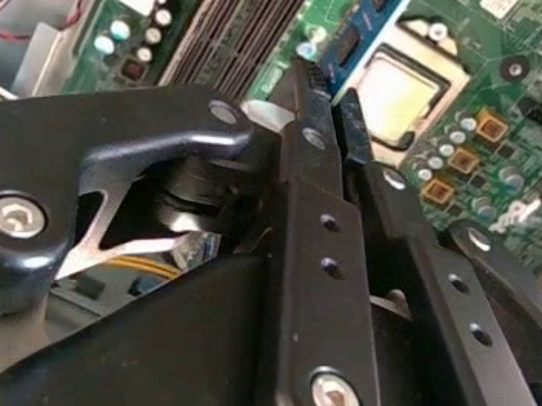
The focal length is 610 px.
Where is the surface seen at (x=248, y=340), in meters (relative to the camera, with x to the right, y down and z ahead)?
(-0.003, 0.017, 0.079)

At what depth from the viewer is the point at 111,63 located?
0.251 meters

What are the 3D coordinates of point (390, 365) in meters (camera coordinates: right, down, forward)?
(0.016, 0.022, 0.086)

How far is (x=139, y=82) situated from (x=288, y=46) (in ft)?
0.209

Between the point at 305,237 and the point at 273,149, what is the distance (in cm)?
3.7

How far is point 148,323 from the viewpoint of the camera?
0.074 m

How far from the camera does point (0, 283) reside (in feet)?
0.231

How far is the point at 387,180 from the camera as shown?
12.9 centimetres

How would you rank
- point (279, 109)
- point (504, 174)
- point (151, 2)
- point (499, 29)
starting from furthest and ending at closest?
1. point (504, 174)
2. point (499, 29)
3. point (151, 2)
4. point (279, 109)

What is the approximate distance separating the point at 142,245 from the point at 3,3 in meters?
0.130

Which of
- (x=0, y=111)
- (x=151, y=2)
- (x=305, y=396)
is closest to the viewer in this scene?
(x=305, y=396)

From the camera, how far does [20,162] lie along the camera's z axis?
0.081 metres

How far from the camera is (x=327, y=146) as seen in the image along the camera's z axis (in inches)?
4.96

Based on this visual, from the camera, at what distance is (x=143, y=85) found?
0.832 ft

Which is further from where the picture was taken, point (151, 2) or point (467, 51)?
point (467, 51)

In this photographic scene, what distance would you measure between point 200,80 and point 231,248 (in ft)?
0.472

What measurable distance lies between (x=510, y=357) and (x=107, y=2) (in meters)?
0.207

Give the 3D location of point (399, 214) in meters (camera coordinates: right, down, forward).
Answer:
(0.024, 0.002, 0.117)

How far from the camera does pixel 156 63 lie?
24.5cm

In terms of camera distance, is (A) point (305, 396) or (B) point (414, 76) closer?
(A) point (305, 396)

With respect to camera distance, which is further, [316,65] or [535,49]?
[535,49]

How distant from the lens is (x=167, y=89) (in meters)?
0.112

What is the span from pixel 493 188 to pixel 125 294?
199 millimetres
